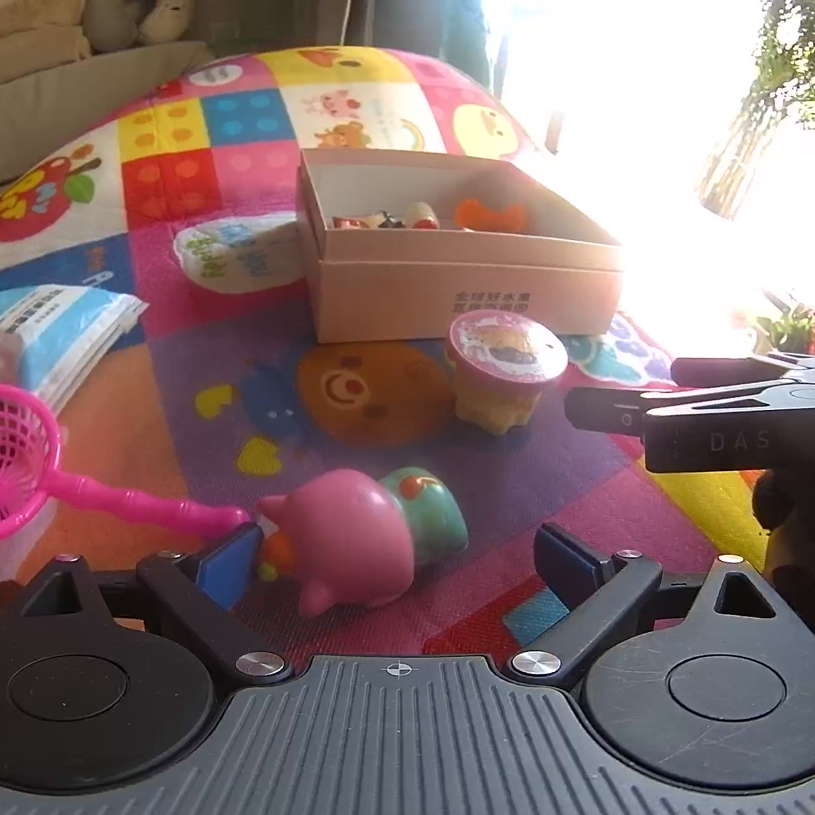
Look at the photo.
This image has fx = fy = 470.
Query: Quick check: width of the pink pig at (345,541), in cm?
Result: 4.2
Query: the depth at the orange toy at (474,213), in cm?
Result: 38.4
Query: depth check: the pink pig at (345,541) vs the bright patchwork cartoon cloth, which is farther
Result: bright patchwork cartoon cloth
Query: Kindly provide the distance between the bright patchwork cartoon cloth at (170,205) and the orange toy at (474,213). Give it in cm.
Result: 28.7
